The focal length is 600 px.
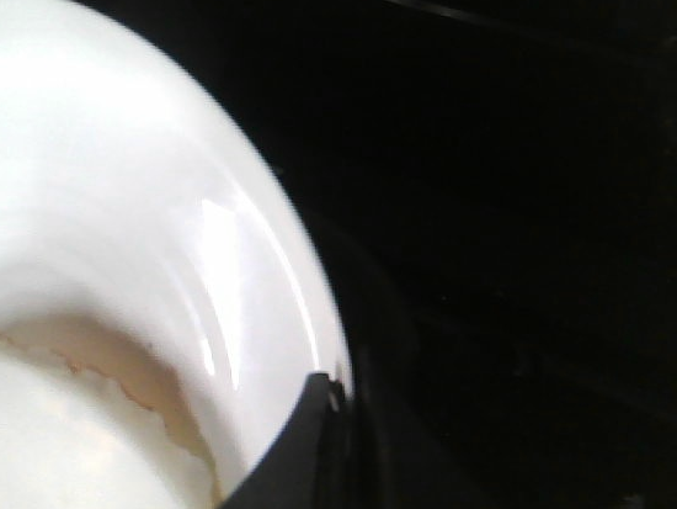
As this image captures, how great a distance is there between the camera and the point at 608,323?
174 millimetres

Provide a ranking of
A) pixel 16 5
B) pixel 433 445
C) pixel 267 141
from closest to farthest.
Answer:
1. pixel 433 445
2. pixel 16 5
3. pixel 267 141

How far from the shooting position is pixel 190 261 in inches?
5.35

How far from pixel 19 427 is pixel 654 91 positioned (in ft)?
0.64

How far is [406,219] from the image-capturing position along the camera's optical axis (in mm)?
189

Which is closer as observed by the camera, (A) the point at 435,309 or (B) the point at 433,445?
(B) the point at 433,445

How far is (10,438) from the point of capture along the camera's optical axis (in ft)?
0.48

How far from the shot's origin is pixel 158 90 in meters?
0.13

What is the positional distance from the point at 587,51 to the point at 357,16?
2.90 inches

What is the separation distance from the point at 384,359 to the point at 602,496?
0.07m

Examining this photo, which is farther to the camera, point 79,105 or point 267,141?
point 267,141

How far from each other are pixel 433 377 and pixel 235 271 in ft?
0.26

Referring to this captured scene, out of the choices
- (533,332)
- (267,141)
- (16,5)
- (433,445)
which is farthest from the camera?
(267,141)

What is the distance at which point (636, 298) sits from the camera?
174mm

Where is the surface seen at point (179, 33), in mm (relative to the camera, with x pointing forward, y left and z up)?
(218, 57, 79)

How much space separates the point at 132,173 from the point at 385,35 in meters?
0.10

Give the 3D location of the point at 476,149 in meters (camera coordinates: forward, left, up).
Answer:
(0.188, -0.043, 0.032)

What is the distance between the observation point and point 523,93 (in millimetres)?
188

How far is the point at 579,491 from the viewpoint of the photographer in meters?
0.17

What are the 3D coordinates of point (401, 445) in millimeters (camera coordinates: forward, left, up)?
(85, -9, -27)

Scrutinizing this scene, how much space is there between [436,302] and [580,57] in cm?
8.7

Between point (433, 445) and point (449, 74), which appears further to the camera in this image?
point (449, 74)

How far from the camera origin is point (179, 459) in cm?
13.7
